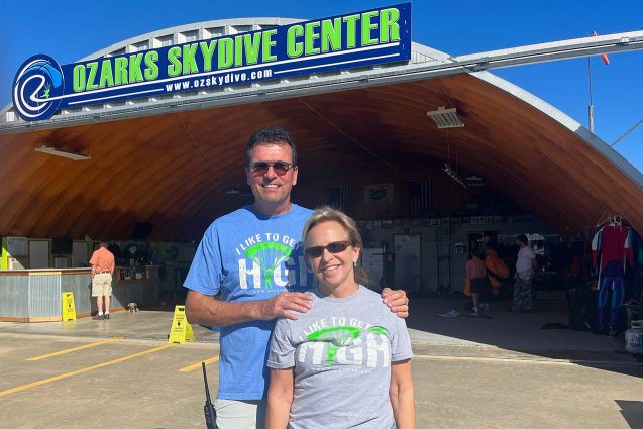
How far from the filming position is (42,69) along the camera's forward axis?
10.6 metres

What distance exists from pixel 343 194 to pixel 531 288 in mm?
10280

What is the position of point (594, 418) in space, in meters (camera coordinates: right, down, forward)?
(2.67, 2.00, 5.04)

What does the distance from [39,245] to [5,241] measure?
1.04 m

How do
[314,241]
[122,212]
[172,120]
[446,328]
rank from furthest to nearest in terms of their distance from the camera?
[122,212] > [172,120] > [446,328] > [314,241]

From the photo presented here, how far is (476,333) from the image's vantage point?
9778 mm

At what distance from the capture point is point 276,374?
2102 mm

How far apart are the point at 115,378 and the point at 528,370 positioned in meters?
5.52

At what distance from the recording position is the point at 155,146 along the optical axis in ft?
45.0

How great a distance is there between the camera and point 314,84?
28.2 feet

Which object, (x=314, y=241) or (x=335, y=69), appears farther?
(x=335, y=69)

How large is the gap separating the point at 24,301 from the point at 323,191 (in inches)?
513

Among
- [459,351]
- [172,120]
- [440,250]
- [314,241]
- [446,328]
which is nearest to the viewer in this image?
[314,241]

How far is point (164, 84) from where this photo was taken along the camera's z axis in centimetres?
960

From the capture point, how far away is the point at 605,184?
9034 millimetres

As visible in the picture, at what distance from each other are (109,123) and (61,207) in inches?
162

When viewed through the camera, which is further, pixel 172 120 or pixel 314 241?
pixel 172 120

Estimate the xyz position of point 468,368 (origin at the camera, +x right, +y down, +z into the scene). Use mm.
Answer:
(2037, 2134, 7107)

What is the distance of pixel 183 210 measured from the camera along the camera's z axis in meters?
18.8

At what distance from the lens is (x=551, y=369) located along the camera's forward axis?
699 cm

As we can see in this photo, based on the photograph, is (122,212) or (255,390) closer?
(255,390)

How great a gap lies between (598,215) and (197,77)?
878 cm

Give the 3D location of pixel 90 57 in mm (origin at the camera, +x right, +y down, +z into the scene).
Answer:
(-4924, -3354, 10966)
